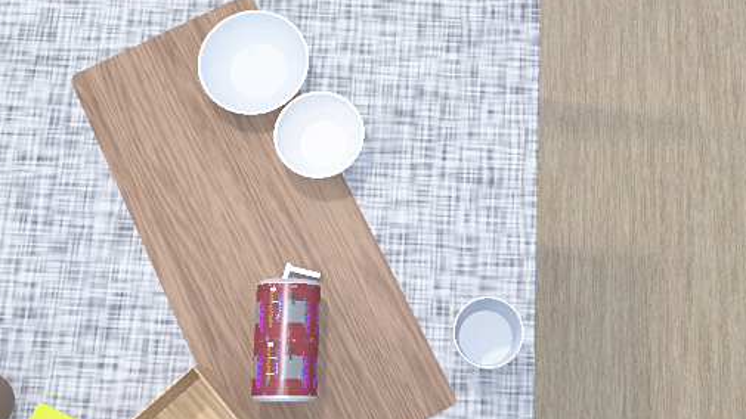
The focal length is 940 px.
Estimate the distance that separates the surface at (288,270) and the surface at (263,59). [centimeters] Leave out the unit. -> 25
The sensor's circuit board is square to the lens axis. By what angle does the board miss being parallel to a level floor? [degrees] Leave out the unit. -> 13
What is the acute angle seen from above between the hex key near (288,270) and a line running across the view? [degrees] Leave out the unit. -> 15
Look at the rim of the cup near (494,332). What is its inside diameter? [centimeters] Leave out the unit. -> 7
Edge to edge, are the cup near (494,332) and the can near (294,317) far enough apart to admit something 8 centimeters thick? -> Yes.
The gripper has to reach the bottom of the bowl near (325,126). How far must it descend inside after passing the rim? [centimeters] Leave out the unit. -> 4
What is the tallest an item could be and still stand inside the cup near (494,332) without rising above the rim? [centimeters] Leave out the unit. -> 8
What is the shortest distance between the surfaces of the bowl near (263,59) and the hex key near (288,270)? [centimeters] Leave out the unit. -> 17
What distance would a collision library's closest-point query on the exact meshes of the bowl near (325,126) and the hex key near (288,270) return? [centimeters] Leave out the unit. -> 10
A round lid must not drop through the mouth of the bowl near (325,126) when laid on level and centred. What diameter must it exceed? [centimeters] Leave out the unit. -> 9
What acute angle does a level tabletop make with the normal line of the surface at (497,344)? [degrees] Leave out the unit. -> 90
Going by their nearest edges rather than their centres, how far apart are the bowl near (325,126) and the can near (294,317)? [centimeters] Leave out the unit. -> 11
